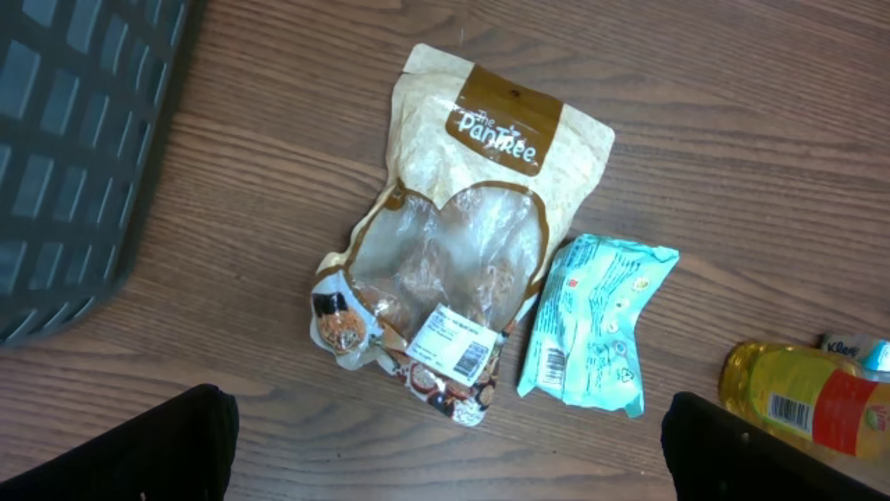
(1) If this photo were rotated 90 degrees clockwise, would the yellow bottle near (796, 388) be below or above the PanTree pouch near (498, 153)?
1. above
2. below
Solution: 2.
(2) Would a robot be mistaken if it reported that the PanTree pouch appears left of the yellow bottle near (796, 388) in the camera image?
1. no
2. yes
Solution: 1.
